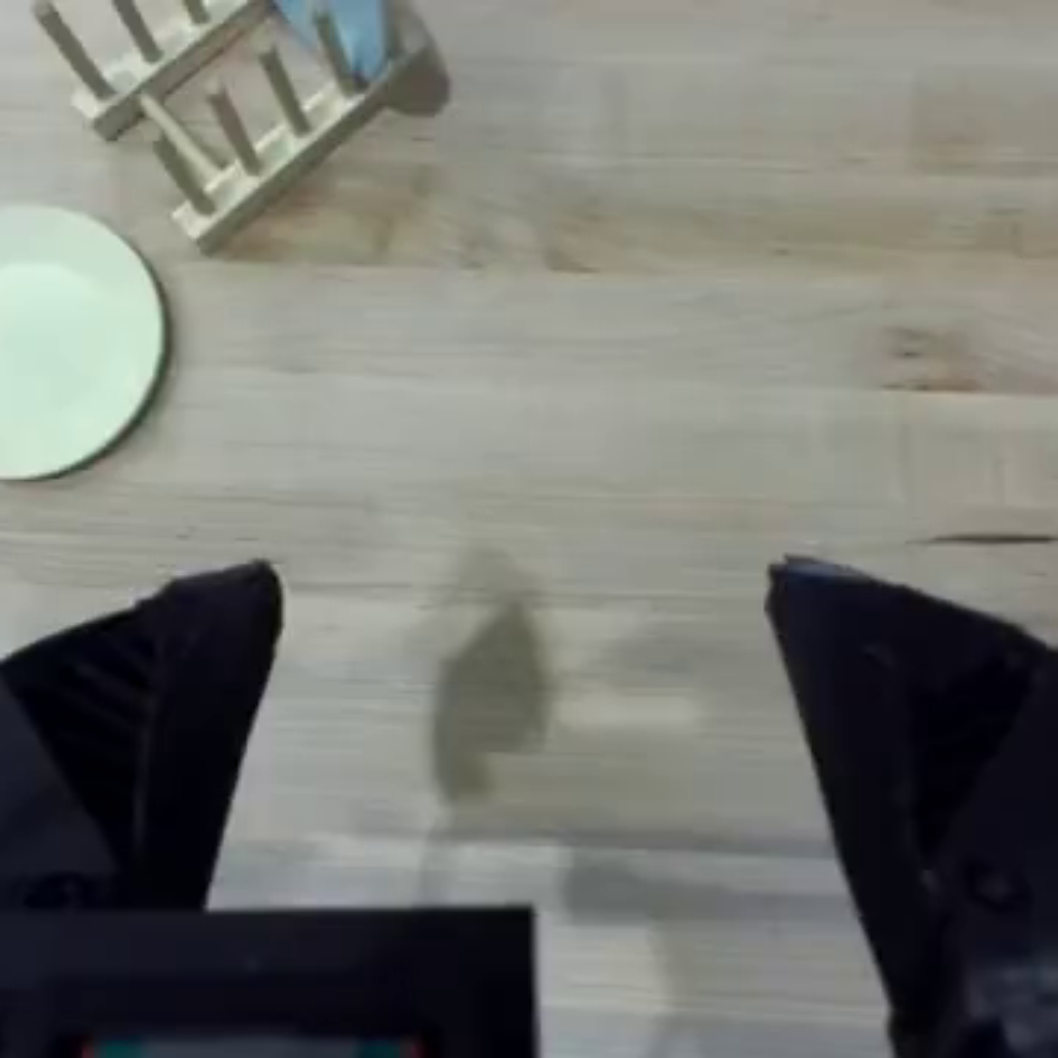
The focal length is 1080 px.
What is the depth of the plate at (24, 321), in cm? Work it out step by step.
Actual span ~ 11.5 cm
Edge pixels: (23, 207), (23, 477)
Span in the image = 477 - 207 = 270 px
Depth = focal length * actual span / span in the image = 1080 * 11.5 / 270 = 46.0 cm
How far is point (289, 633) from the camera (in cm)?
41.8
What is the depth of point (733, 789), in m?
0.401
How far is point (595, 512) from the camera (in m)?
0.421
